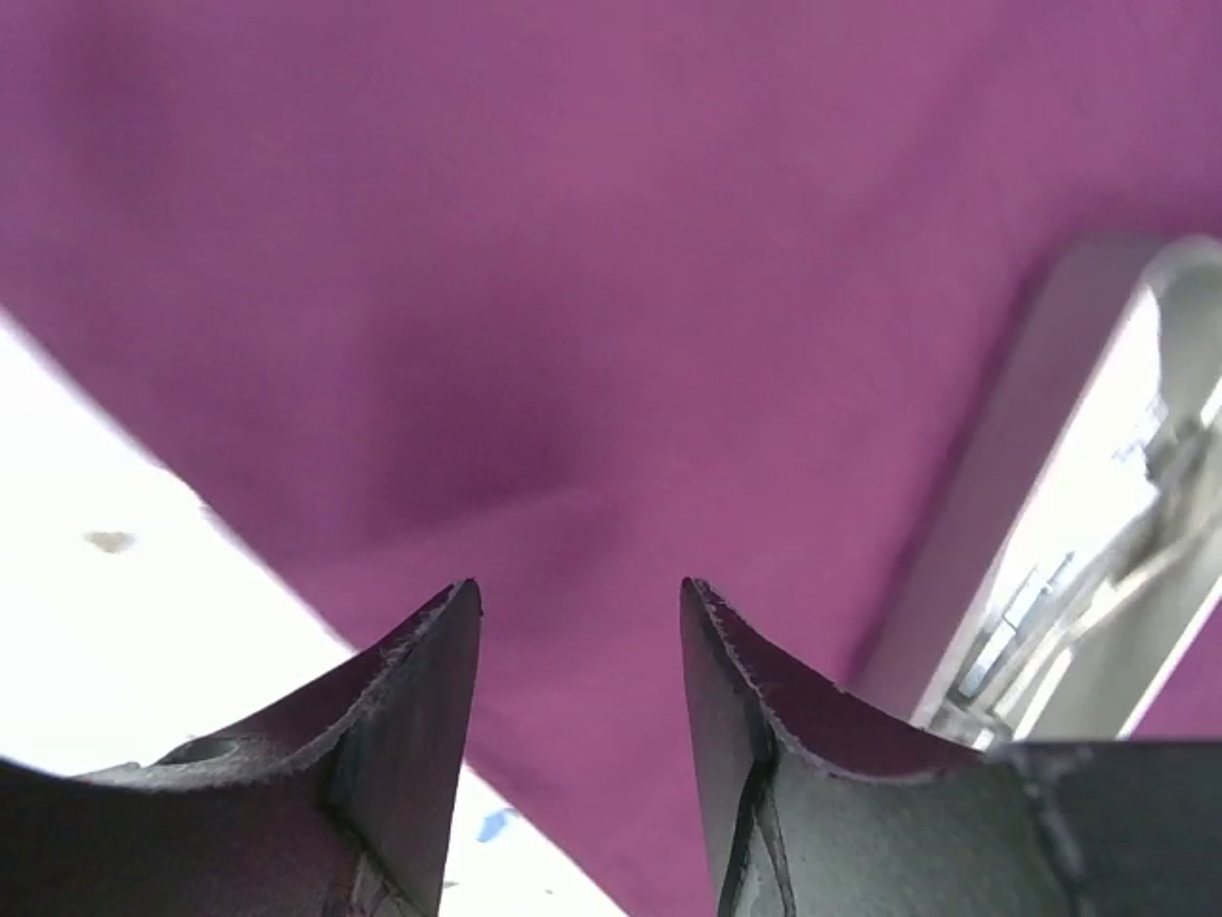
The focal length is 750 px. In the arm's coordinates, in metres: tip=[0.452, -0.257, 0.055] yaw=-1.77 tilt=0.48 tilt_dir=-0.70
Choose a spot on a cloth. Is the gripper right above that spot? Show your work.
Cloth: at (579, 304)
Going straight down, the gripper lands at: (552, 508)
Offset right in the image: about 0.007 m
Offset up in the image: about 0.049 m
Image right, in the arm's axes = (cos(yaw), sin(yaw)) = (cos(-1.77), sin(-1.77)) = (-0.198, -0.980)
Image up, in the arm's axes = (-sin(yaw), cos(yaw)) = (0.980, -0.198)
Move = offset right * image right + offset up * image up = 0.007 * (-0.198, -0.980) + 0.049 * (0.980, -0.198) = (0.047, -0.017) m
Target = tip + move = (0.452, -0.257) + (0.047, -0.017) = (0.499, -0.274) m
Distance to move = sqrt(0.047^2 + (-0.017)^2) = 0.050 m
Lined up (within 0.02 m)? 0.050 >= 0.02, so no
